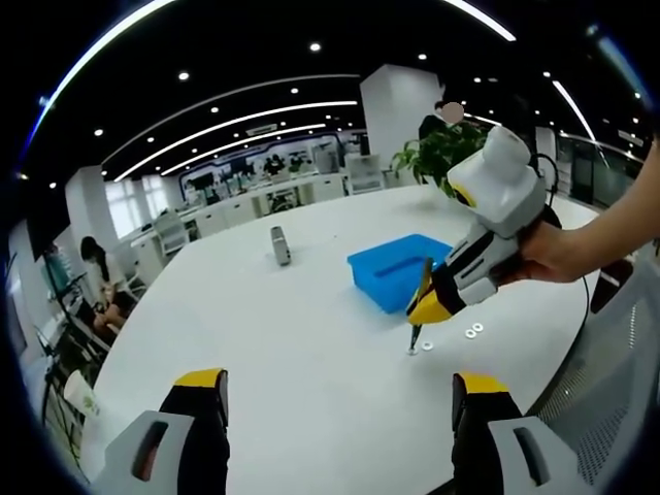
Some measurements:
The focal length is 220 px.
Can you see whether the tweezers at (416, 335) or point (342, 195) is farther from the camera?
point (342, 195)
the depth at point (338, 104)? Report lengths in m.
3.780
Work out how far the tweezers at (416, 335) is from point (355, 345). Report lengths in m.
0.080
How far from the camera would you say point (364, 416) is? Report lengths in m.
0.181
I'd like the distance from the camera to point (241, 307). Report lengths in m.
0.377
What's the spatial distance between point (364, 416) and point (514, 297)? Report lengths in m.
0.297
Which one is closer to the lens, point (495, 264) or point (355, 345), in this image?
point (495, 264)
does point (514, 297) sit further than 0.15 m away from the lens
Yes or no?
Yes.
